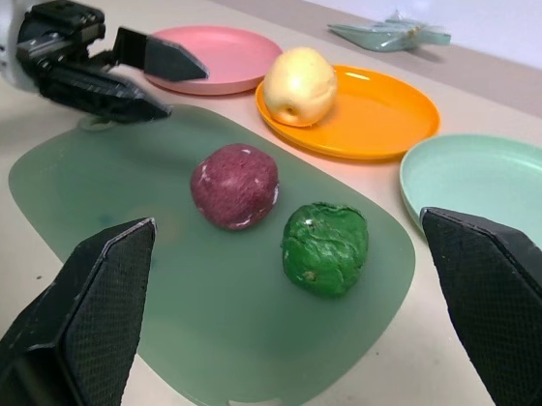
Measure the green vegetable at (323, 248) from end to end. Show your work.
Real size ~ 5.5 cm
Edges: (316, 293), (331, 204)
Size in the image = sqrt((331 - 316)**2 + (293 - 204)**2) = 90 px
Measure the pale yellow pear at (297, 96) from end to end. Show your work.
Real size ~ 7.7 cm
Edges: (292, 125), (307, 48)
Size in the image = sqrt((307 - 292)**2 + (125 - 48)**2) = 78 px
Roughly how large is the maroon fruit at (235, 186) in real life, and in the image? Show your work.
Real size ~ 6.4 cm
Edges: (205, 217), (267, 155)
Size in the image = sqrt((267 - 205)**2 + (217 - 155)**2) = 88 px
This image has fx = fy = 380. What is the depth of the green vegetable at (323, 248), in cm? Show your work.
Depth = focal length * real size / size in the image = 380 * 5.5 / 90 = 23.2 cm
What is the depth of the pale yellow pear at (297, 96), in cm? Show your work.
Depth = focal length * real size / size in the image = 380 * 7.7 / 78 = 37.5 cm
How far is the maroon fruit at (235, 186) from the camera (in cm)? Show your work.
Depth = focal length * real size / size in the image = 380 * 6.4 / 88 = 27.6 cm
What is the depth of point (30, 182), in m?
0.31
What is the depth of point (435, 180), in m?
0.34
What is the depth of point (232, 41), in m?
0.55
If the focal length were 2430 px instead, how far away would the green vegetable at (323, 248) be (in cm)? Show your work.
Depth = focal length * real size / size in the image = 2430 * 5.5 / 90 = 148.5 cm
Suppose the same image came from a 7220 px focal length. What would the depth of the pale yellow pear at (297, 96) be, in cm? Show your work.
Depth = focal length * real size / size in the image = 7220 * 7.7 / 78 = 712.7 cm
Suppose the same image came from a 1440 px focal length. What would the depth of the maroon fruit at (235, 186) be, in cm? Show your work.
Depth = focal length * real size / size in the image = 1440 * 6.4 / 88 = 104.7 cm
